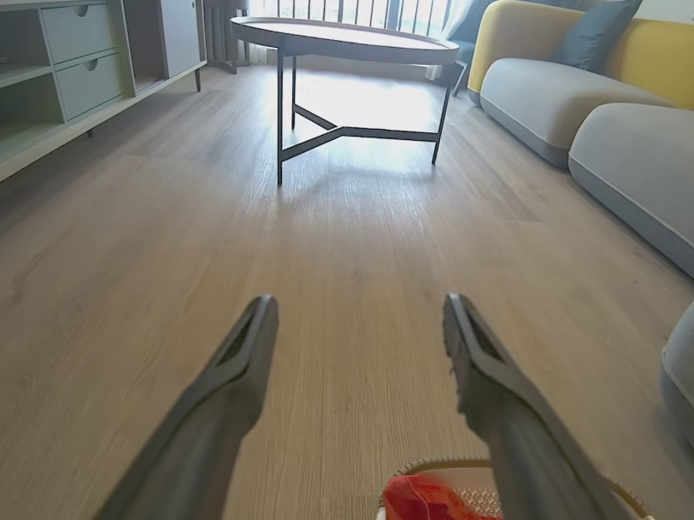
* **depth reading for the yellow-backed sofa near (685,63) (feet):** 5
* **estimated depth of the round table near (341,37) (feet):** 4
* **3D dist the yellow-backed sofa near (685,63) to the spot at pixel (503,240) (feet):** 4
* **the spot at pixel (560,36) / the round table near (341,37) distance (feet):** 6
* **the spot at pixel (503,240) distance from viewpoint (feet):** 4
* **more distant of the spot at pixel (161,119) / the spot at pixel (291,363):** spot at pixel (161,119)
